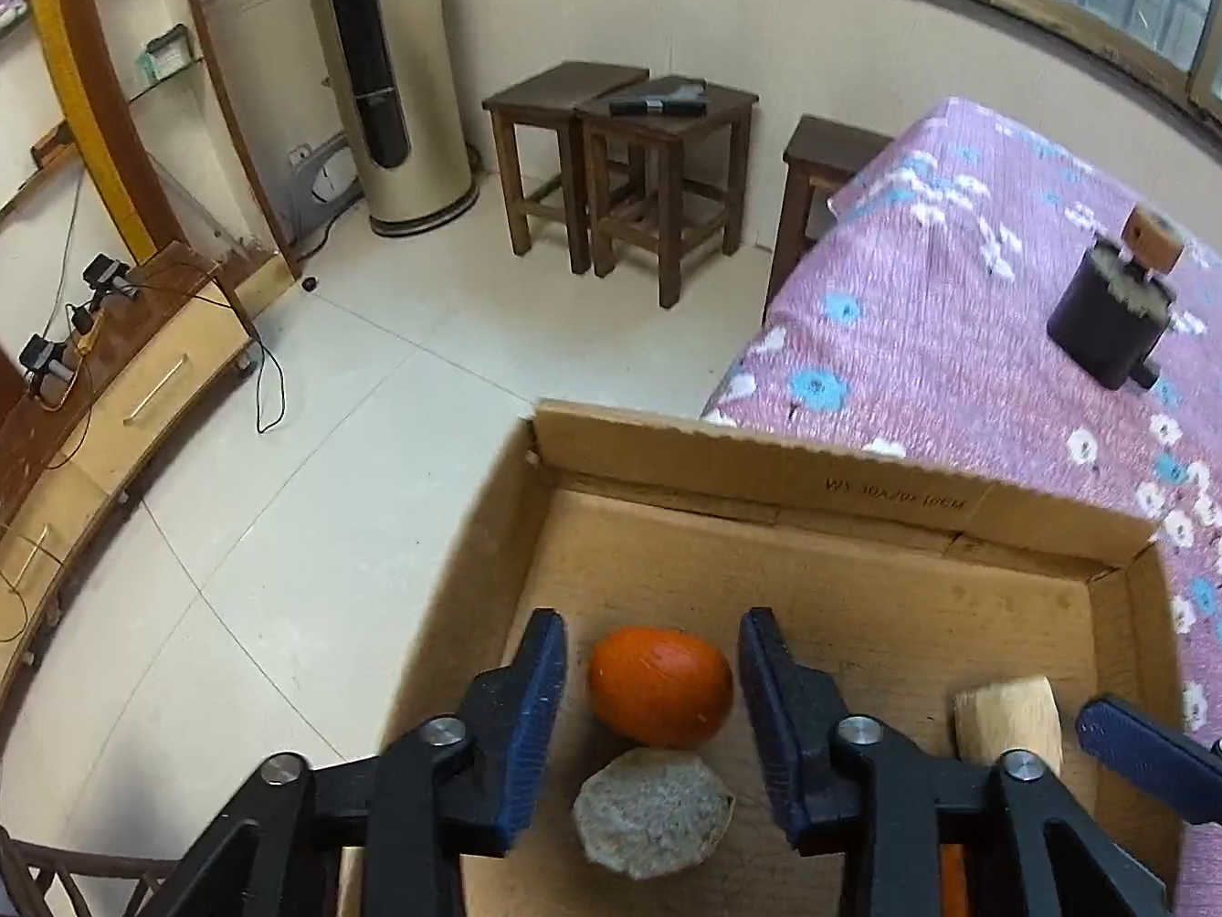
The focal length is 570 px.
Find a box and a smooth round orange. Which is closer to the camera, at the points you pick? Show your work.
Box: pixel (909, 582), depth: about 15.5 cm
Smooth round orange: pixel (660, 689), depth: about 10.2 cm
Comparison: 10.2 < 15.5
Closer: smooth round orange
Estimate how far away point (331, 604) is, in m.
0.926
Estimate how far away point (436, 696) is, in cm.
11.3
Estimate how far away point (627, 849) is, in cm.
9.7
